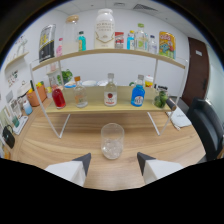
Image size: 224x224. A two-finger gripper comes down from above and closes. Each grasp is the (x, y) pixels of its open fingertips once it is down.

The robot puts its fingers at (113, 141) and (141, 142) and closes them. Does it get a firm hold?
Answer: No

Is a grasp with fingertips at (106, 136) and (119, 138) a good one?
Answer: No

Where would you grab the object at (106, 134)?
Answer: [[98, 137], [126, 138]]

